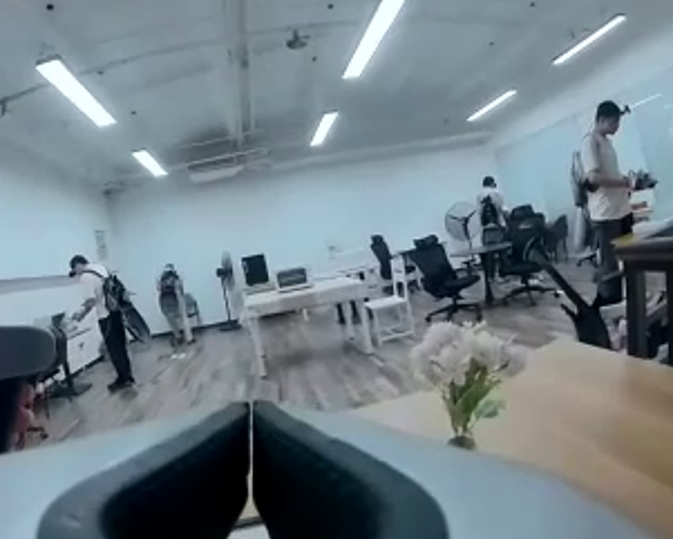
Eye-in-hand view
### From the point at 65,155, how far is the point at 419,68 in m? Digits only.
5.32

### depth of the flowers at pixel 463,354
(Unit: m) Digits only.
0.44

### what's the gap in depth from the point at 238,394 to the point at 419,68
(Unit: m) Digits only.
1.87

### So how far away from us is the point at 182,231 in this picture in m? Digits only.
5.03

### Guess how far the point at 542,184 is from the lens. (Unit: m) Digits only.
5.32

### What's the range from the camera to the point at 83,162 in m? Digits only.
3.90

